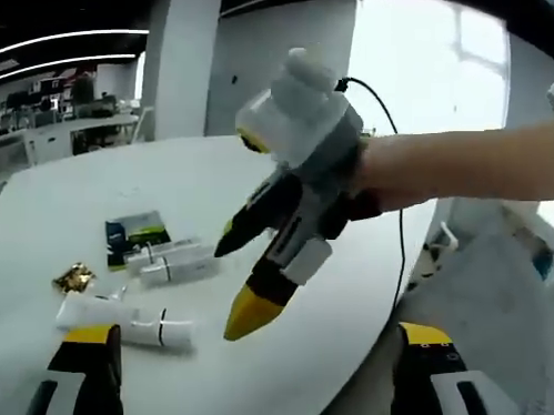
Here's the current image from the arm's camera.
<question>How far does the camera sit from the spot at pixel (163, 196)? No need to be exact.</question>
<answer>It's roughly 21 inches from the lens.</answer>
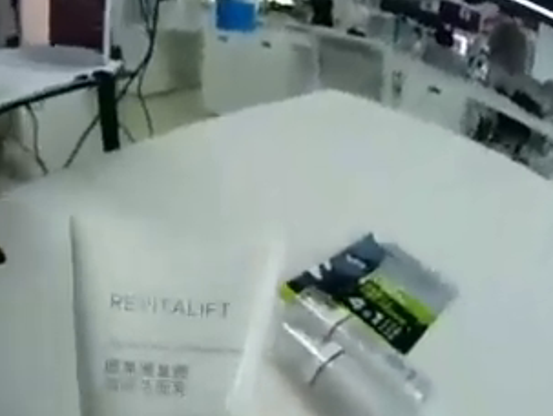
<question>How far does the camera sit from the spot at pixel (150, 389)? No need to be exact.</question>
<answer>It's roughly 4 inches from the lens.</answer>
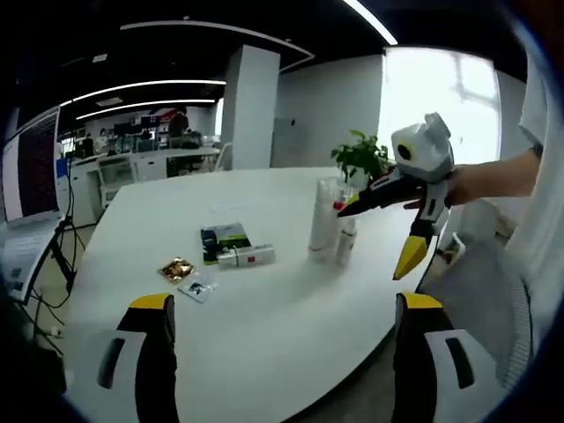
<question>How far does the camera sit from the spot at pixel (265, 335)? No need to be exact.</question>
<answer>It's roughly 9 inches from the lens.</answer>
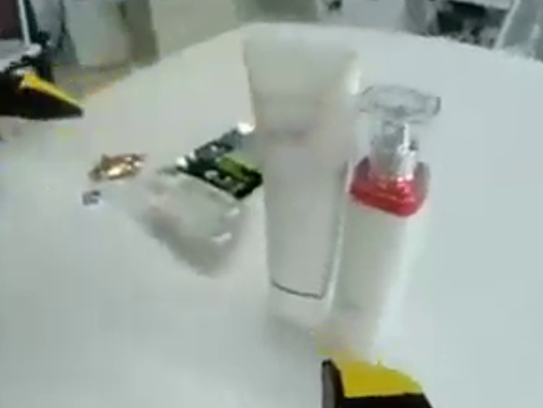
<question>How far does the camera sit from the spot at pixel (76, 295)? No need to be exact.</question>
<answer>It's roughly 12 inches from the lens.</answer>
